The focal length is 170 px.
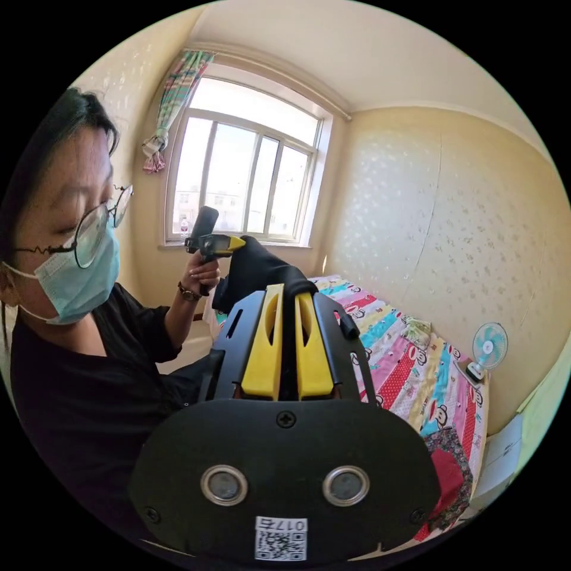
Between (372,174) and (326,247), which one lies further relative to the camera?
(326,247)

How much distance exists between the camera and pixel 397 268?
1.460 m

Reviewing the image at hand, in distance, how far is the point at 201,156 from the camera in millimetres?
1178

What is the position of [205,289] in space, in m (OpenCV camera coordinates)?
(-0.174, -0.004, 0.350)

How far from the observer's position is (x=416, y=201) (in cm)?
115.8

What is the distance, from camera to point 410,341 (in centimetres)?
101.6

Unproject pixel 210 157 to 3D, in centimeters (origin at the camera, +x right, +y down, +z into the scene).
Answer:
(-70.6, -130.3, 122.8)

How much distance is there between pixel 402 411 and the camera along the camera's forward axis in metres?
0.538

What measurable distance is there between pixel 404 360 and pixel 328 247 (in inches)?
67.89

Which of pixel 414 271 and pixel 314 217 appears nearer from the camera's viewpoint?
pixel 414 271

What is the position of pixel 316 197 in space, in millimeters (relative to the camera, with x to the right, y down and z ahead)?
(429, -1201, 1919)

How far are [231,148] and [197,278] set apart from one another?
1750 millimetres

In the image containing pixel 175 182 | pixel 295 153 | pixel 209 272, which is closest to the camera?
pixel 209 272

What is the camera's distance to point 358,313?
1303 millimetres

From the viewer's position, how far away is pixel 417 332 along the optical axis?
3.502ft

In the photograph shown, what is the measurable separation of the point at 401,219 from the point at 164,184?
2197 millimetres

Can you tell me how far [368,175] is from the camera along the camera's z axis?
4.954 feet

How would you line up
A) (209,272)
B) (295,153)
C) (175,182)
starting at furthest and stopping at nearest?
(295,153) → (175,182) → (209,272)

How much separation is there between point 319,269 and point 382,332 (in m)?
1.460

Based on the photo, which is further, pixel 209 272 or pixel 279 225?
pixel 279 225

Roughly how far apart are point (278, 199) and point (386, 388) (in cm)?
209.4

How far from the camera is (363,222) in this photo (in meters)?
1.711

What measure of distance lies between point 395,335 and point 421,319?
532mm
